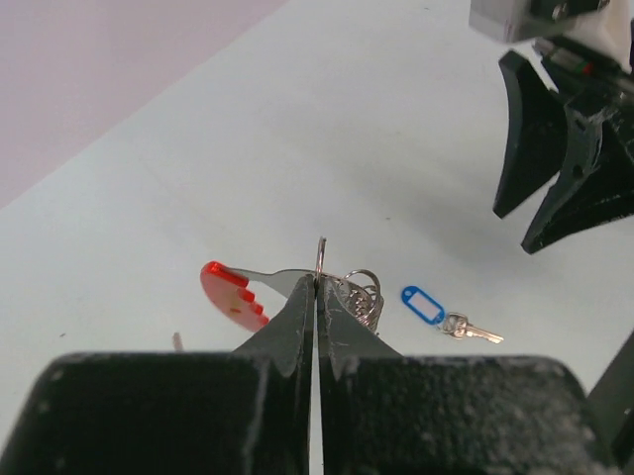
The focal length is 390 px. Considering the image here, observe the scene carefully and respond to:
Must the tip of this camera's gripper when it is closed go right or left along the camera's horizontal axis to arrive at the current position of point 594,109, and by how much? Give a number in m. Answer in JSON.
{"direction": "right", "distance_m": 0.139}

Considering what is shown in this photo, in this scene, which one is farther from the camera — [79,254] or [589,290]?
[79,254]

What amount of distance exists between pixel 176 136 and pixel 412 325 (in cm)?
44.6

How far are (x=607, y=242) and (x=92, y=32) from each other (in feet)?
2.244

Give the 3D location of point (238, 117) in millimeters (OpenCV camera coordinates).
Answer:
(-124, -187, 584)

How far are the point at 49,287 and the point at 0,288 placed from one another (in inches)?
2.90

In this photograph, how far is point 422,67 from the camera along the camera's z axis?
561 mm

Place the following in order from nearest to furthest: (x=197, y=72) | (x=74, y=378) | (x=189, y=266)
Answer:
(x=74, y=378) → (x=189, y=266) → (x=197, y=72)

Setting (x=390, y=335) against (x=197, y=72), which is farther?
(x=197, y=72)

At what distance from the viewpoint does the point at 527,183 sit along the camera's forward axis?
11.46 inches

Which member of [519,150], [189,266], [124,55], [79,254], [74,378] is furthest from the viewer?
[124,55]

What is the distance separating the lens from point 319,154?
51.7 centimetres

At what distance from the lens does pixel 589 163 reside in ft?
0.706

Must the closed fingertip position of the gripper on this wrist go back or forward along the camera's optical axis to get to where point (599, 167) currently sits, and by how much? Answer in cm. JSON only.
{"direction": "forward", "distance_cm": 7.5}

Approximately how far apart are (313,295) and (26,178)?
63.6 centimetres

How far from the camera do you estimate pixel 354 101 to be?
1.813 feet

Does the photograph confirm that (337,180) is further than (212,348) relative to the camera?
Yes

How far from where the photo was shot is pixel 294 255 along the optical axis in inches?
17.64

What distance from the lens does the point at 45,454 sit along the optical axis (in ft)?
0.098

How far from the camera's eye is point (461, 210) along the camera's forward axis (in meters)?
0.437

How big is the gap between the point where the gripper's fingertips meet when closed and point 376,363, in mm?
115

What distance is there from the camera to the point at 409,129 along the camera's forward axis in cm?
50.9

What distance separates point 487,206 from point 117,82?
1.831 ft

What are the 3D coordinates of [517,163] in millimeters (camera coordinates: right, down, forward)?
(142, -55, 276)

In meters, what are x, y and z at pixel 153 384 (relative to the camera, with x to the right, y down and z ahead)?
(-0.014, 0.012, 0.033)

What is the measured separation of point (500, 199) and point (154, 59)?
56.3cm

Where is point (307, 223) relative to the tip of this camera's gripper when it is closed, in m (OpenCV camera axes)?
(-0.014, -0.039, 0.318)
